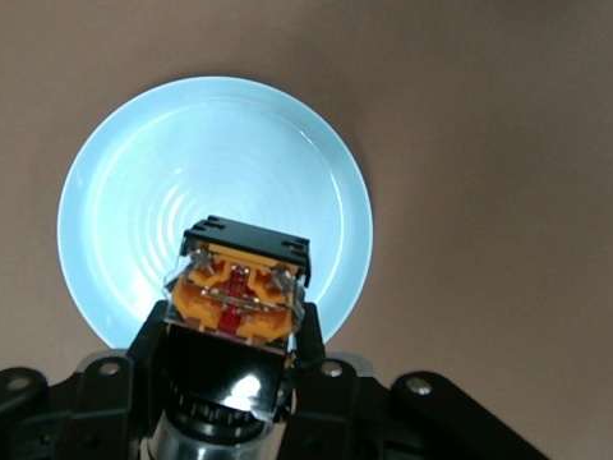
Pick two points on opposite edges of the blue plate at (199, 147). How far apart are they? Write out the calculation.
True size ≈ 18.5 cm
Edge pixels: (59, 216), (369, 204)
Apparent size = √((369 − 59)² + (216 − 204)²) = 310 px
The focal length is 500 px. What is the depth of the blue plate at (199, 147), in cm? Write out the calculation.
Depth = focal length × true size ÷ apparent size = 500 × 18.5 ÷ 310 = 29.8 cm
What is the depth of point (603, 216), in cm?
31.8
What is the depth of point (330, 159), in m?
0.300
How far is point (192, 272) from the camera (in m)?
0.139
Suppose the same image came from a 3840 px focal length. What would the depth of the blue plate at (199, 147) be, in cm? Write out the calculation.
Depth = focal length × true size ÷ apparent size = 3840 × 18.5 ÷ 310 = 229.2 cm
